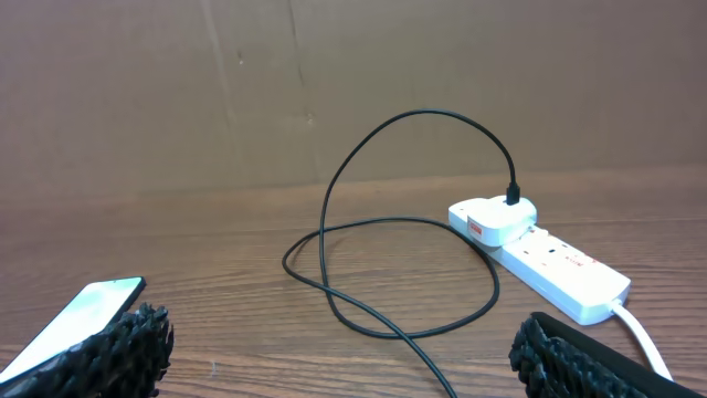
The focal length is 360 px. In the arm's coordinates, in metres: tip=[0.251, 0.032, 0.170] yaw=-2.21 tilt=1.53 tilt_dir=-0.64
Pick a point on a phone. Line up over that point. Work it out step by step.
Phone: pixel (104, 299)
Where the gripper would land: below the picture
Gap right in the picture ≈ -0.308 m
Gap up in the picture ≈ 0.242 m
Picture right, in the arm's axes = (cos(yaw), sin(yaw)) = (cos(-2.21), sin(-2.21)) = (-0.597, -0.803)
Picture up, in the arm's axes = (-sin(yaw), cos(yaw)) = (0.803, -0.597)
Move = gap right * picture right + gap up * picture up = -0.308 * (-0.597, -0.803) + 0.242 * (0.803, -0.597) = (0.378, 0.103) m
Goal = tip + move = (0.251, 0.032) + (0.378, 0.103) = (0.629, 0.135) m
Length of the move = sqrt(0.378^2 + 0.103^2) = 0.392 m
Lined up before moving (within 0.02 m)? 0.392 >= 0.02, so no
